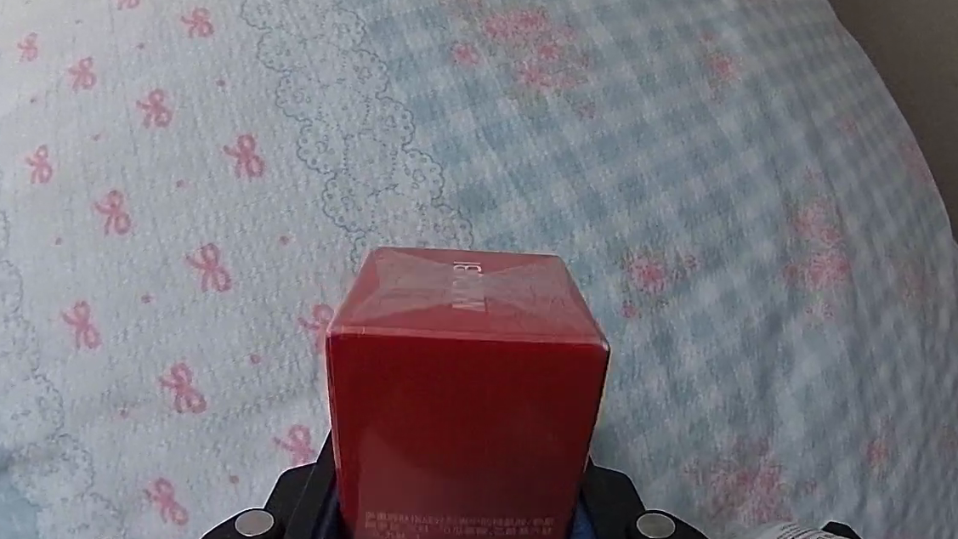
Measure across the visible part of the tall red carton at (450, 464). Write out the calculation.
Actual size ≈ 4.1 cm
Edge pixels: (335, 460), (584, 470)
Size in the image = √((584 − 335)² + (470 − 460)²) = 249 px
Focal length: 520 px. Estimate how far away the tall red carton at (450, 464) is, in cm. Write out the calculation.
Distance from the camera = focal length × actual size ÷ size in the image = 520 × 4.1 ÷ 249 = 8.6 cm
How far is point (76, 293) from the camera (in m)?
0.141
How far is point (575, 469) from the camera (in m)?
0.081
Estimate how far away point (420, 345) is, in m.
0.073
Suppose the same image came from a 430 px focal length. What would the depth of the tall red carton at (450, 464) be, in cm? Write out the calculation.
Distance from the camera = focal length × actual size ÷ size in the image = 430 × 4.1 ÷ 249 = 7.1 cm
